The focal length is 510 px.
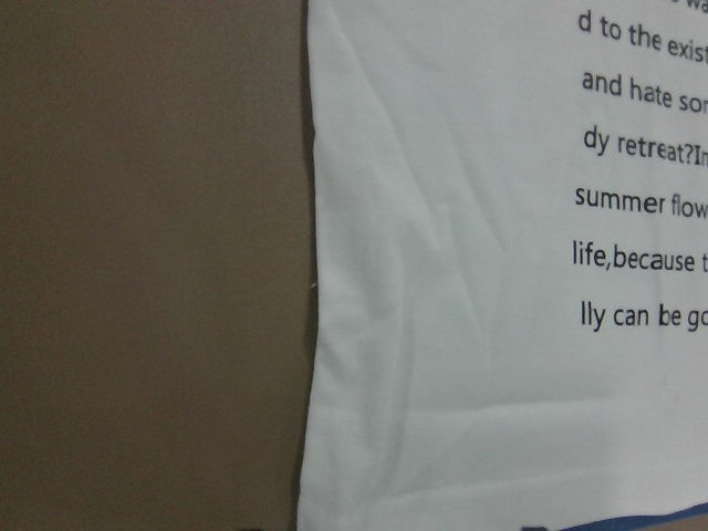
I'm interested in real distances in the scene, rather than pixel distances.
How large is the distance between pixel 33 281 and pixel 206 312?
4.4 centimetres

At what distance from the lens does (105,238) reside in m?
0.14

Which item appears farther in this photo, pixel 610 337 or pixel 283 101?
pixel 610 337

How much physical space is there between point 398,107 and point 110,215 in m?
0.09

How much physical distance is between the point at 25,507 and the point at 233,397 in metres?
0.06

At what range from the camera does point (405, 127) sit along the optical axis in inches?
6.64

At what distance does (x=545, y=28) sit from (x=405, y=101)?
0.07 metres

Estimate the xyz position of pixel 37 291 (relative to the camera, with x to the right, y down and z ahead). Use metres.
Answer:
(-0.081, 0.006, 0.132)

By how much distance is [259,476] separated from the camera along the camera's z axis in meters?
0.15

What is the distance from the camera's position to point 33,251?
0.432ft

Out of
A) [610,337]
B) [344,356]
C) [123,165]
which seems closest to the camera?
[123,165]

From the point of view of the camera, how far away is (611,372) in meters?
0.20

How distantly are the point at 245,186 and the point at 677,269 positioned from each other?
17.6cm

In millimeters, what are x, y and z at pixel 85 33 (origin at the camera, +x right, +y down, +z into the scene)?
(-72, -63, 137)

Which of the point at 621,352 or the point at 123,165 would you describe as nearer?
the point at 123,165

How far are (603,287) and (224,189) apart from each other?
14.4 centimetres

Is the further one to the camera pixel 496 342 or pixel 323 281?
pixel 496 342

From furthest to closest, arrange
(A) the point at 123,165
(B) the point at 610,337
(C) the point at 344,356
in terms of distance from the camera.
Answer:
1. (B) the point at 610,337
2. (C) the point at 344,356
3. (A) the point at 123,165

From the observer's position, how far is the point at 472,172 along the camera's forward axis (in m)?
0.18

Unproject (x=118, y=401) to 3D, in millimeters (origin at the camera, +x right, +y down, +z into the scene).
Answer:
(-63, 36, 138)

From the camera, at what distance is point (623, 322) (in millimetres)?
199

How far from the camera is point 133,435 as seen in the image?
0.14 metres

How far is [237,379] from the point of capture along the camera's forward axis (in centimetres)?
14.9
